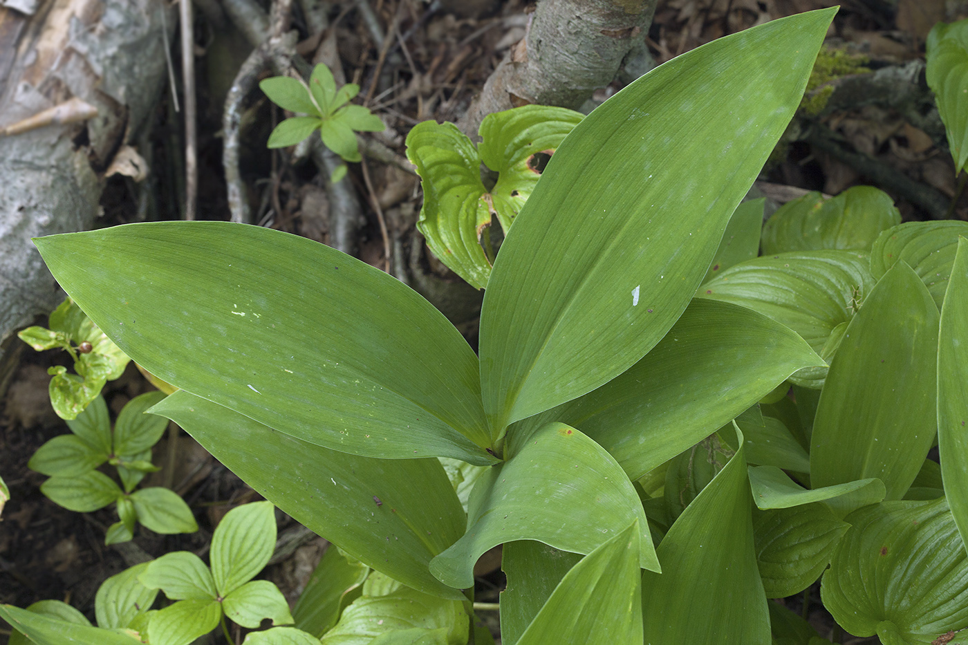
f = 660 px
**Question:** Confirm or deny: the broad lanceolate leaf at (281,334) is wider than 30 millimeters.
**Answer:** yes

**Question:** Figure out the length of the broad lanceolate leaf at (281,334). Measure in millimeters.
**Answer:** I'd put the broad lanceolate leaf at (281,334) at 163 millimeters.

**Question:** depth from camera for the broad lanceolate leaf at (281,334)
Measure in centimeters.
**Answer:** About 22.3 centimeters from the camera.

